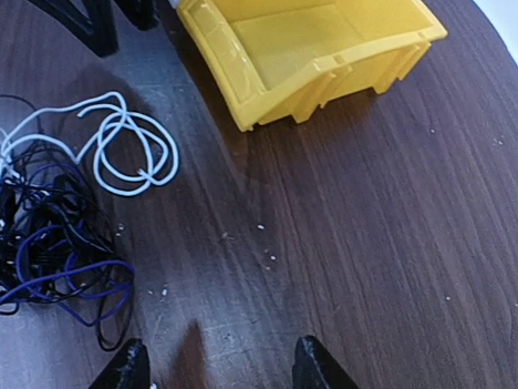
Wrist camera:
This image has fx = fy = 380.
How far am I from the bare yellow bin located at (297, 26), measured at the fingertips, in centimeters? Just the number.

29.8

